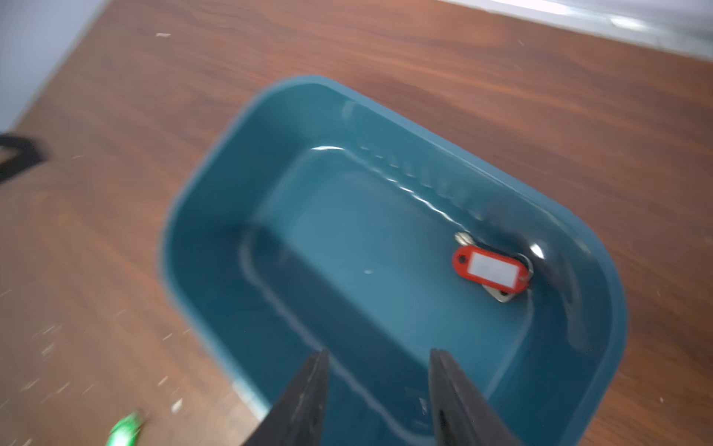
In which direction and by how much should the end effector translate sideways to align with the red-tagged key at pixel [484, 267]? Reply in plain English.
The TCP must translate sideways to align with the red-tagged key at pixel [484, 267], by 7.7 cm right.
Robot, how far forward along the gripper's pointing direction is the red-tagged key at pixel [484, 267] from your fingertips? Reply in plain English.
In the gripper's forward direction, the gap from the tips to the red-tagged key at pixel [484, 267] measures 7.6 cm.
